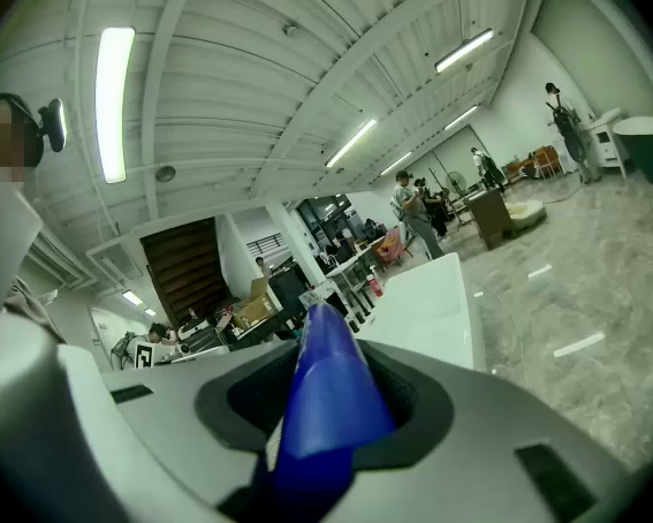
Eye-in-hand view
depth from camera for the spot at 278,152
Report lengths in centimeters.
approximately 225.8 cm

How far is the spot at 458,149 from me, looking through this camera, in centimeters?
approximately 391.1 cm

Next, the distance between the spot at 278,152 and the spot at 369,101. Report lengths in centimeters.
approximately 173.0 cm

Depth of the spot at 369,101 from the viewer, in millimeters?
approximately 2174 mm

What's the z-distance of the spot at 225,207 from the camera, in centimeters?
approximately 253.3 cm

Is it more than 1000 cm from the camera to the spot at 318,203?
nope

